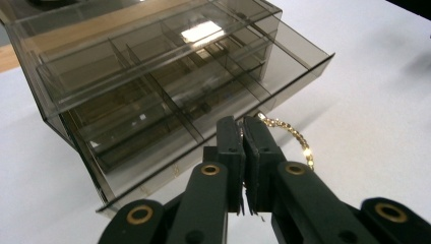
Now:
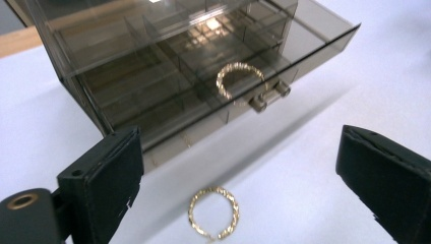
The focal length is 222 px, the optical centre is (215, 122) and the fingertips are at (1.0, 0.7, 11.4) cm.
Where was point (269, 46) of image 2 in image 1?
[249, 69]
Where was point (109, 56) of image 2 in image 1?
[95, 93]
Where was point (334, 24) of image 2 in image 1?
[313, 52]
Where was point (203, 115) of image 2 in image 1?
[190, 149]
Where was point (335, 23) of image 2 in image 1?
[314, 51]
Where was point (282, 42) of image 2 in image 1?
[264, 62]
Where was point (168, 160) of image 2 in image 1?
[159, 188]
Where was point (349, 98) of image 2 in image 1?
[329, 115]
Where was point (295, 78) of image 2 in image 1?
[274, 106]
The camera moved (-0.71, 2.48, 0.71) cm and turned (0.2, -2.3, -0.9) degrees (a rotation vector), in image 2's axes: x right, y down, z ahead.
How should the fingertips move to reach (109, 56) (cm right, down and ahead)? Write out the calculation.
Match in image 1: (95, 93)
Lens distortion: small
With the camera's turn undone = (95, 93) rotated by (-0.2, 2.3, 0.9) degrees = (107, 93)
Parallax in y = 93 - 56 = 37 px
Pixels from centre = 93 - 122 = -29 px
Depth = (focal length * move down - pixels from centre * move ahead) / parallax = (222 * 2.48 - (-29) * 0.71) / 37 = (550.56 - (-20.59)) / 37 = 571.15 / 37 = 15.4 cm
Right of the camera = (x - centre x) * depth / focal length = (109 - 215) * 15.4 / 222 = -7.4 cm
Down from the camera = (y - centre y) * depth / focal length = (56 - 122) * 15.4 / 222 = -4.6 cm
Offset = (right, down, depth) - fingertips = (-7.4, -4.6, 15.4) - (1.0, 0.7, 11.4) = (-8.4, -5.3, 4.0) cm
Between the fingers? no
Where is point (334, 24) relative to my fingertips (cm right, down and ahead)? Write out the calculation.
Match in image 1: (313, 52)
Lens distortion: small
With the camera's turn undone = (313, 52) rotated by (-0.2, 2.3, 0.9) degrees = (325, 53)
Parallax in y = 53 - 24 = 29 px
Pixels from centre = 53 - 122 = -69 px
Depth = (focal length * move down - pixels from centre * move ahead) / parallax = (222 * 2.48 - (-69) * 0.71) / 29 = (550.56 - (-48.99)) / 29 = 599.55 / 29 = 20.7 cm
Right of the camera ~ 11.3 cm
Down from the camera ~ -9.2 cm
Offset = (right, down, depth) - fingertips = (11.3, -9.2, 20.7) - (1.0, 0.7, 11.4) = (10.3, -9.9, 9.3) cm
Between the fingers? no
